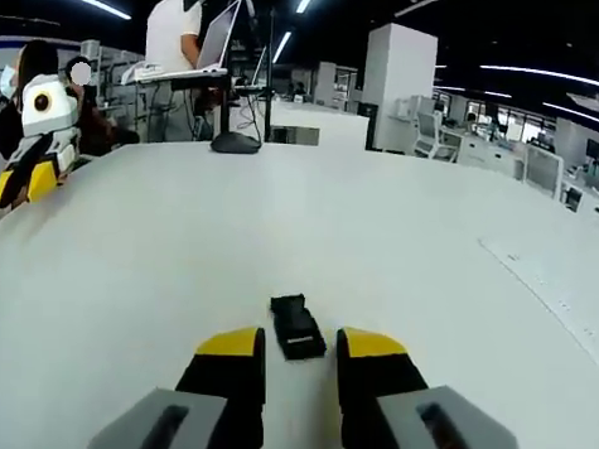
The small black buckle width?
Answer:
2.0 centimetres
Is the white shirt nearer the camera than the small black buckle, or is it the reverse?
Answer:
the small black buckle
